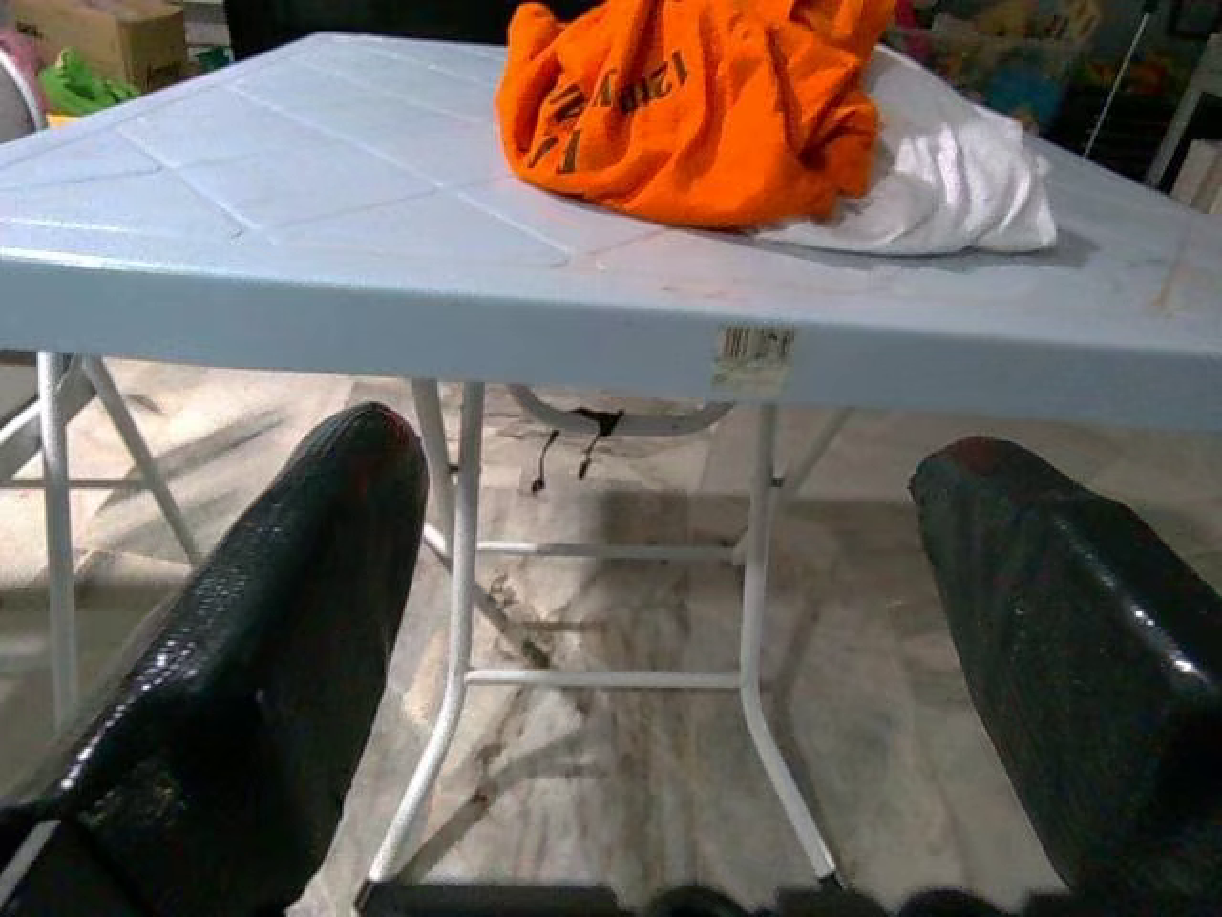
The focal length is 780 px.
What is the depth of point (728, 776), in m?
0.95
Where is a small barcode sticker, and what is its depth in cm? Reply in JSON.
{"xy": [753, 362], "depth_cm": 32.4}
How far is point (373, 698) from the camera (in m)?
0.08
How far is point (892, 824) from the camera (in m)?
0.92
